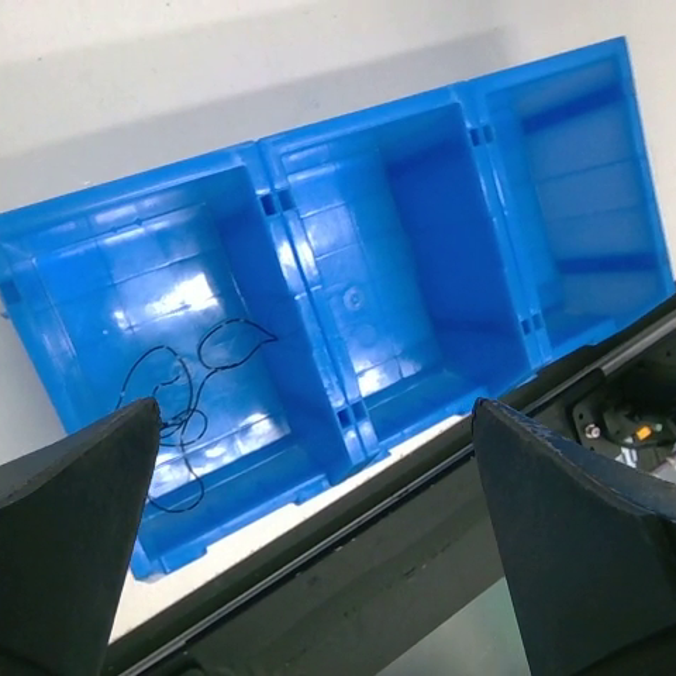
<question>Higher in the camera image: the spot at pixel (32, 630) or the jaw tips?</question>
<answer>the jaw tips</answer>
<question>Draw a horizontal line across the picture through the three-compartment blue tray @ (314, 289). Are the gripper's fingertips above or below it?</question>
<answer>below</answer>
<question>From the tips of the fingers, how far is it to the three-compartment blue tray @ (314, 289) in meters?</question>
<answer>0.18 meters</answer>
